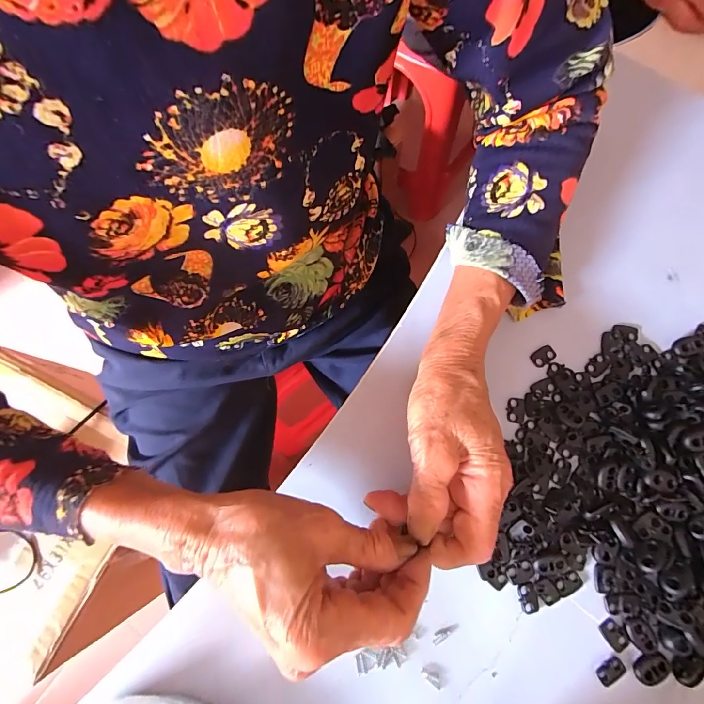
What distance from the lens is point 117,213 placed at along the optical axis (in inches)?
8.46

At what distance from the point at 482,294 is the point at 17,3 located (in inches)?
9.63

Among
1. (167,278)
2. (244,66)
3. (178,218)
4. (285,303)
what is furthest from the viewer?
(285,303)

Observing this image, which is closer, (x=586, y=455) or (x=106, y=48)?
(x=106, y=48)

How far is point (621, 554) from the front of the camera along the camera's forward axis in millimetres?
247

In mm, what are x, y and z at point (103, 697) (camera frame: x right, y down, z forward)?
(-146, 203, 216)

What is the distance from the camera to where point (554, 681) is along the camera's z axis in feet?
0.783

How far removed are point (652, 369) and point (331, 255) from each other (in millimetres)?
280

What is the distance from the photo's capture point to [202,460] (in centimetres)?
42.1

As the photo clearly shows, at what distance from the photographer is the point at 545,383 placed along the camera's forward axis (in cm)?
28.0

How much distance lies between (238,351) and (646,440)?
0.356 m

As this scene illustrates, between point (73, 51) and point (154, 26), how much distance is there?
0.106ft

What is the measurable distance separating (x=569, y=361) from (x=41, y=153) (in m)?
0.338

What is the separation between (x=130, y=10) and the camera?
0.142 m

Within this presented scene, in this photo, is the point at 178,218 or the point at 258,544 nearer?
the point at 258,544

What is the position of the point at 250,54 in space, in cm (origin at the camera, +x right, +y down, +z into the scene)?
(-4.7, -13.7, 17.4)

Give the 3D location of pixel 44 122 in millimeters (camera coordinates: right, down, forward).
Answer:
(-131, -98, 160)

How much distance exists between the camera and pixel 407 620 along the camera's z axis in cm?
17.8

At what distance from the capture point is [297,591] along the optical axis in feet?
0.549

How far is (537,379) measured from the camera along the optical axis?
0.282 m

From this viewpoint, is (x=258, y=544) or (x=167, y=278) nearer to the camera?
(x=258, y=544)

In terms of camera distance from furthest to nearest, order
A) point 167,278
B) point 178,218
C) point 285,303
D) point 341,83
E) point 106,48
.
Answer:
1. point 285,303
2. point 167,278
3. point 178,218
4. point 341,83
5. point 106,48

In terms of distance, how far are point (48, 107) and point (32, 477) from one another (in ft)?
0.575
